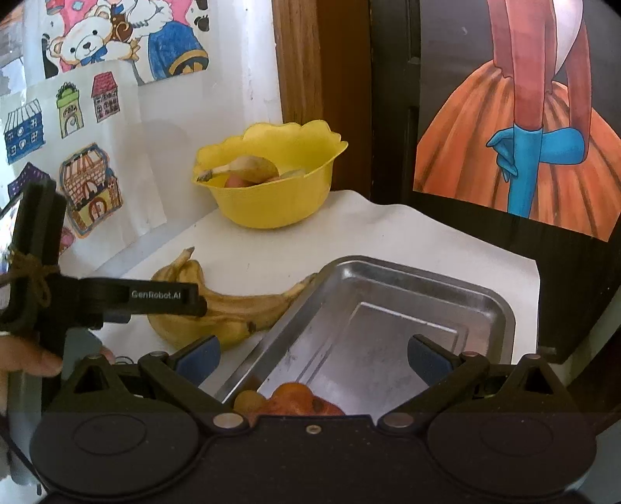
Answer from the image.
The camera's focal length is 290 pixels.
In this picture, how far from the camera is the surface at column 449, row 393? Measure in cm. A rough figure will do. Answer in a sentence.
Its depth is about 6 cm.
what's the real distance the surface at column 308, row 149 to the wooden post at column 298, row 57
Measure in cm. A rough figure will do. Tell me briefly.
approx 16 cm
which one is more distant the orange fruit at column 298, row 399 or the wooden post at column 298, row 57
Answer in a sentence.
That's the wooden post.
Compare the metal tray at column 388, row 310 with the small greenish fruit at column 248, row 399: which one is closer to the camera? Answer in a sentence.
The small greenish fruit is the nearer one.
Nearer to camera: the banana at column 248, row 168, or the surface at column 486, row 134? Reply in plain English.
The banana at column 248, row 168, by the look of it.
